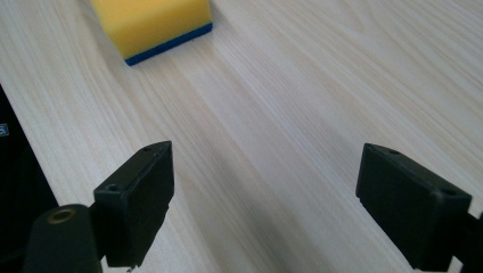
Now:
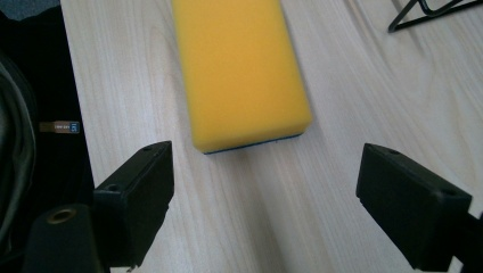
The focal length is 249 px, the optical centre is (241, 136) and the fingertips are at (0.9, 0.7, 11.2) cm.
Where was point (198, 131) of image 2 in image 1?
[107, 20]
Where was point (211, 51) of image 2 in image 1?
out of view
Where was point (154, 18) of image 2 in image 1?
out of view
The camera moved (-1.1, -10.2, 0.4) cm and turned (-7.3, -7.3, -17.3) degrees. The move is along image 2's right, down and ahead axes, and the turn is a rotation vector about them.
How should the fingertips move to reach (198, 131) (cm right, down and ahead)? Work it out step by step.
Same point in image 1: (107, 20)
Lens distortion: small
With the camera's turn undone = (107, 20) rotated by (7.3, 7.3, 17.3) degrees = (182, -46)
Parallax in y = -46 - 131 = -177 px
Pixels from centre = -46 - 136 = -182 px
Depth = (focal length * move down - pixels from centre * move ahead) / parallax = (249 * (-10.2) - (-182) * 0.4) / (-177) = (-2539.8 - (-72.8)) / (-177) = -2467 / (-177) = 13.9 cm
Right of the camera = (x - centre x) * depth / focal length = (198 - 241) * 13.9 / 249 = -2.4 cm
Down from the camera = (y - centre y) * depth / focal length = (131 - 136) * 13.9 / 249 = -0.3 cm
Offset = (right, down, depth) - fingertips = (-2.4, -0.3, 13.9) - (0.9, 0.7, 11.2) = (-3.3, -1.0, 2.7) cm
Between the fingers? no
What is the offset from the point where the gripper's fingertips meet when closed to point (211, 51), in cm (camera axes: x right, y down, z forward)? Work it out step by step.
Same point in image 1: out of view, so can't triangulate
Estimated depth ~ 15.1 cm
Right of the camera = (x - centre x) * depth / focal length = (211 - 241) * 15.1 / 249 = -1.8 cm
Down from the camera = (y - centre y) * depth / focal length = (51 - 136) * 15.1 / 249 = -5.2 cm
Offset = (right, down, depth) - fingertips = (-1.8, -5.2, 15.1) - (0.9, 0.7, 11.2) = (-2.7, -5.9, 3.9) cm
Between the fingers? no
